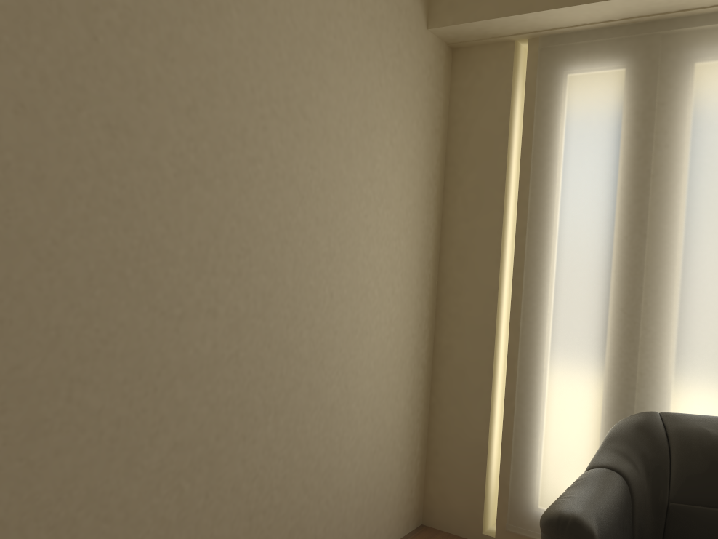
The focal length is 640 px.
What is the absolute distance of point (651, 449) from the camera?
258 cm

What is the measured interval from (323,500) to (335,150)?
1470mm

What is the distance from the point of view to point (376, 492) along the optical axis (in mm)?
3100

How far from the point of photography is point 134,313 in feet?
6.14

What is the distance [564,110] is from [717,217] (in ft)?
2.80

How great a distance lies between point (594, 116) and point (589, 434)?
1504 millimetres

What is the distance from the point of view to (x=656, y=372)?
2.89 m

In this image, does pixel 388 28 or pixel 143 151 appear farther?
pixel 388 28

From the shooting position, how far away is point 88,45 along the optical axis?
66.9 inches

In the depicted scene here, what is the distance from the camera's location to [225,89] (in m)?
2.12

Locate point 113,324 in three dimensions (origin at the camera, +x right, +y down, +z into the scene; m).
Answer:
(-0.69, 0.16, 1.82)

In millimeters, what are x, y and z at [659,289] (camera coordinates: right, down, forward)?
(1344, 88, 2889)

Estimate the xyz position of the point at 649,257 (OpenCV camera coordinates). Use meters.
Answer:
(1.31, -0.06, 2.91)

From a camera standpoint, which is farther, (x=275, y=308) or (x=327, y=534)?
(x=327, y=534)

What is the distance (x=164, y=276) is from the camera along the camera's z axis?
77.0 inches

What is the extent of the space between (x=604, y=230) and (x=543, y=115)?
2.12 ft

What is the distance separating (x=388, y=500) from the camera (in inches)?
126

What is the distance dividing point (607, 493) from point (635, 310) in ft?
3.07

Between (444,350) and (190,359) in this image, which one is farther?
(444,350)

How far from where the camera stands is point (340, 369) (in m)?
2.78

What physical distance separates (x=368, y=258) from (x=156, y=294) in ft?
3.86

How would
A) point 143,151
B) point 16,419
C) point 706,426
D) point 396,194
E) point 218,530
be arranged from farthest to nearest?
1. point 396,194
2. point 706,426
3. point 218,530
4. point 143,151
5. point 16,419

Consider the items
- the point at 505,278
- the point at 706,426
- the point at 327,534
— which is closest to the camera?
the point at 706,426
